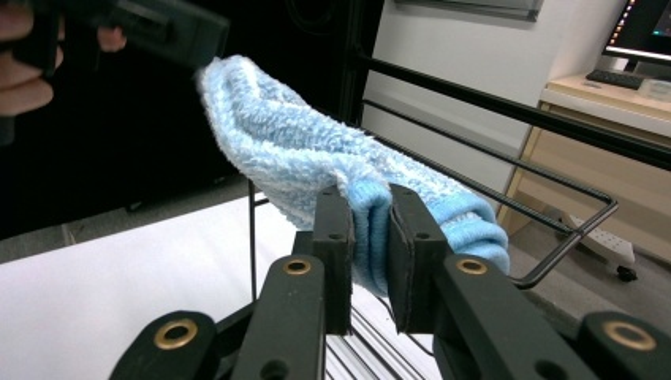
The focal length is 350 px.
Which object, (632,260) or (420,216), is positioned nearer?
(420,216)

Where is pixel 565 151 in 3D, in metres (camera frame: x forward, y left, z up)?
(1.203, -0.813, 0.136)

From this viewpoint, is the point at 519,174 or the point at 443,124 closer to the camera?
the point at 519,174

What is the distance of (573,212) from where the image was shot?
48.60 inches

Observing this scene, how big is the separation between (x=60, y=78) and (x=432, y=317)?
4.813 feet

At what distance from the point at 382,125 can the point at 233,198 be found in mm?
855

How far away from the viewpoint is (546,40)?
1.115 metres

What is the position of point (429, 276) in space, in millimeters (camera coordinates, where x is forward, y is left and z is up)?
(75, -21, -19)

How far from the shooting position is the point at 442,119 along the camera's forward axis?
1518 mm

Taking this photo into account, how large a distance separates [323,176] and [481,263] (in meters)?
0.068

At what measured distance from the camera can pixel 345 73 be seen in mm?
1501

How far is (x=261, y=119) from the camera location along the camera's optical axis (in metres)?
0.148

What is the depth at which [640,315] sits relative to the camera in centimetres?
127.6

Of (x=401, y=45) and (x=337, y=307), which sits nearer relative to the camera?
(x=337, y=307)

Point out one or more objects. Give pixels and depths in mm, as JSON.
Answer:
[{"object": "sock", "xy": [317, 168], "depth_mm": 126}]

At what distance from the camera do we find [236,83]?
0.511ft

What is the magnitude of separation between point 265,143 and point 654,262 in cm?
206.3

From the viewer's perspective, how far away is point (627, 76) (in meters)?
1.211
